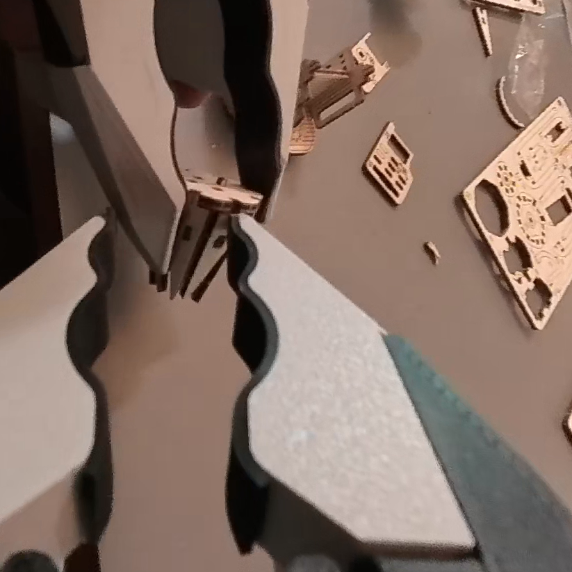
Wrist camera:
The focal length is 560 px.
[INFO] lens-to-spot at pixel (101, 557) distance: 16.8 cm
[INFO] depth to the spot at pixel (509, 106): 39.0 cm
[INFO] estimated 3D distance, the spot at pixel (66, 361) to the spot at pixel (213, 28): 11.5 cm
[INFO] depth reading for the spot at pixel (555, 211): 40.1 cm
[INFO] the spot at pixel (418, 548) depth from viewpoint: 6.8 cm
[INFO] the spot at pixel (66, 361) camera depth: 8.2 cm
